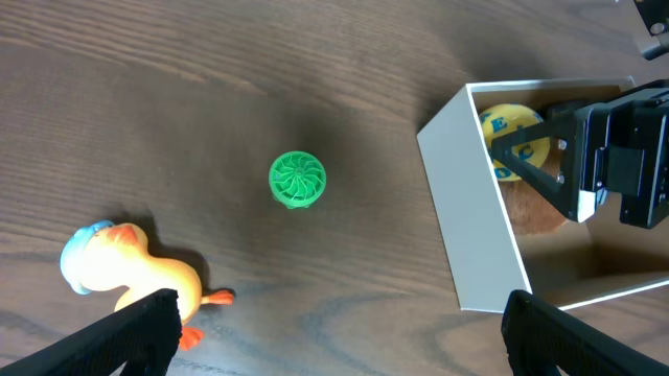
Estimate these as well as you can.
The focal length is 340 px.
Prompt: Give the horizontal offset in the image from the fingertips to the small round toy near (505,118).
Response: The horizontal offset in the image from the tool tip to the small round toy near (505,118) is 14.5 cm right.

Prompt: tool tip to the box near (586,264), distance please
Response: From the fingertips, the distance to the box comes to 39.2 cm.

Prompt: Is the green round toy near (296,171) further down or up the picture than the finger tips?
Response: The green round toy near (296,171) is further up in the picture.

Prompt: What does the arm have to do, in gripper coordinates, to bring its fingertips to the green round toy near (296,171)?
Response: The hand-frame displacement from the fingertips to the green round toy near (296,171) is 3.6 cm left, 4.8 cm down and 20.8 cm forward.

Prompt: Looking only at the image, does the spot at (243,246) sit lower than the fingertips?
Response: No.

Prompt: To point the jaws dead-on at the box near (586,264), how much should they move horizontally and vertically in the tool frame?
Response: To line the gripper up with the box near (586,264) in its own frame, it should move 27.5 cm right and 16.6 cm down.

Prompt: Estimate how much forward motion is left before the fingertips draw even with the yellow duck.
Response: For the fingertips to be even with the yellow duck, the arm must advance 12.2 cm.

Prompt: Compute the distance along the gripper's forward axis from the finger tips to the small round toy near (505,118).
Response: To be level with the small round toy near (505,118), the gripper must still advance 21.8 cm.

